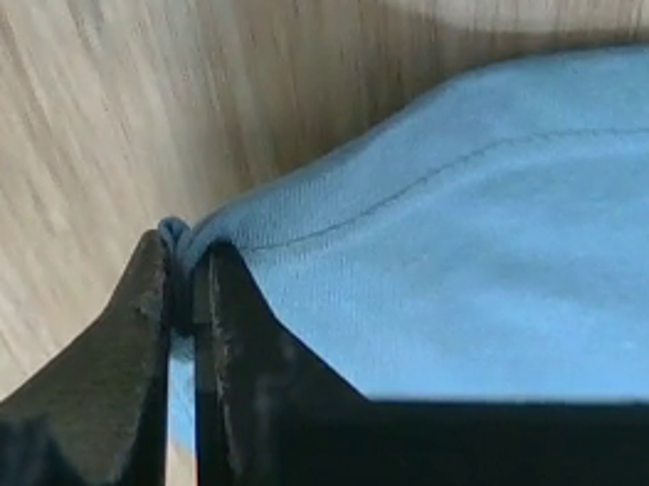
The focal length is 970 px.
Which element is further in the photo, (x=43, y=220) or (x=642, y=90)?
(x=43, y=220)

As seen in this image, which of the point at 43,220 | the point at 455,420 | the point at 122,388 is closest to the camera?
the point at 455,420

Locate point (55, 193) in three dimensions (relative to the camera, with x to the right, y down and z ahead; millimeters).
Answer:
(-52, -9, 183)

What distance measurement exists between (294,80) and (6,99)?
0.051 meters

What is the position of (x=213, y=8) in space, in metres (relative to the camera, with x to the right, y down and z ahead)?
(-0.017, -0.036, 0.144)

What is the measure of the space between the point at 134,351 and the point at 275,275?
71 millimetres

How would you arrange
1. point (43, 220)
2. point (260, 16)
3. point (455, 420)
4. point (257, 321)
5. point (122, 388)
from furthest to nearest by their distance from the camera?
point (43, 220), point (260, 16), point (257, 321), point (122, 388), point (455, 420)

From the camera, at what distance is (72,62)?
155mm

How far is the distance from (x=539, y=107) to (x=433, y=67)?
0.017 metres

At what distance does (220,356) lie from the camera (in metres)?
0.100

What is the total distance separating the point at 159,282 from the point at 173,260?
20 millimetres

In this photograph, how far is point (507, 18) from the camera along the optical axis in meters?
0.143

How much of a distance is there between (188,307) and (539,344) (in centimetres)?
7.9

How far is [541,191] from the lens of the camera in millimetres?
158

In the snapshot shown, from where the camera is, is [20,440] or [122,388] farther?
[122,388]

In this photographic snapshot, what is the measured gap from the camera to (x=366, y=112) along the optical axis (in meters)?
0.160

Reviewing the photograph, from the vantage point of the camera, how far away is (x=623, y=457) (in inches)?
1.42

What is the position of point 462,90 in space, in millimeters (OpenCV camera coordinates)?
(21, -23, 148)

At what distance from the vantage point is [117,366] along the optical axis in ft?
0.314

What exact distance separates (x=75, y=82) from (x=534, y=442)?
0.137m

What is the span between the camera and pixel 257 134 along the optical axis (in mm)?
166

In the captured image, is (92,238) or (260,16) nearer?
(260,16)

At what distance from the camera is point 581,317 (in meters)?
0.183
